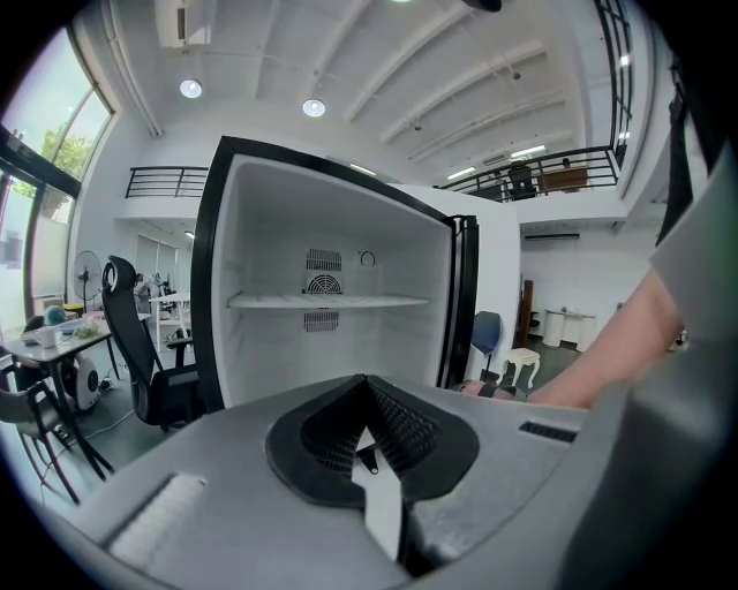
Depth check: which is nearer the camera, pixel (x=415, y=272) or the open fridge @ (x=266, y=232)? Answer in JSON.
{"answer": "open fridge @ (x=266, y=232)"}
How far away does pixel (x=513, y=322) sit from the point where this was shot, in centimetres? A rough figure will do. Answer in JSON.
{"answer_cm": 155}
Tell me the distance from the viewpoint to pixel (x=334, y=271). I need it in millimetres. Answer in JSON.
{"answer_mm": 422}
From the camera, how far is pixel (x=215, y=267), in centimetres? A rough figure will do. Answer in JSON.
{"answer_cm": 13}
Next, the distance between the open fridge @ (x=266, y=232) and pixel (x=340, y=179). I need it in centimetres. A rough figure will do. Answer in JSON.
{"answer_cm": 21}
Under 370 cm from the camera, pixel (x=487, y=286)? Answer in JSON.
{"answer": true}
